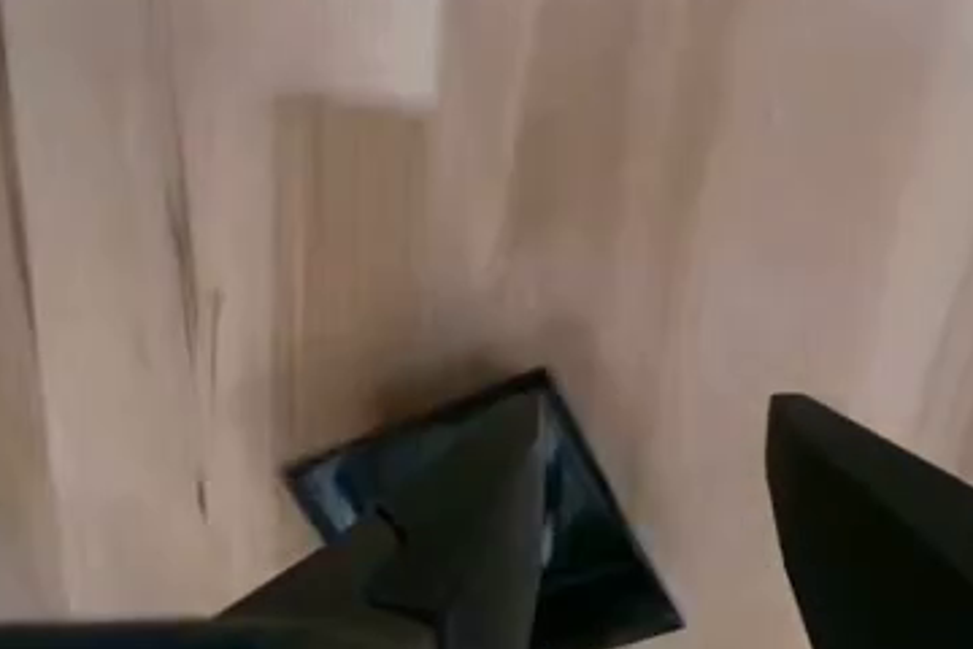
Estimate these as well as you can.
- Where does the small square black plate at (593, 574) sit laterally compared with the fingertips in cm?
- Left: 0.9 cm
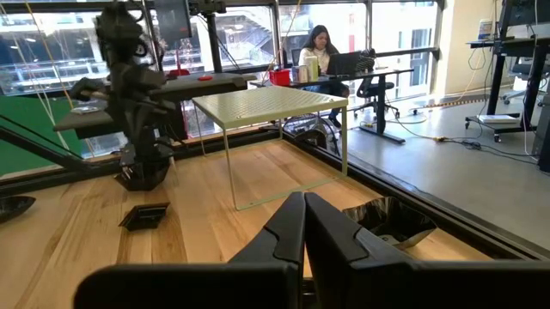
- Where does the dish at (391, 220) sit laterally compared with the fingertips in cm?
- Right: 14.1 cm
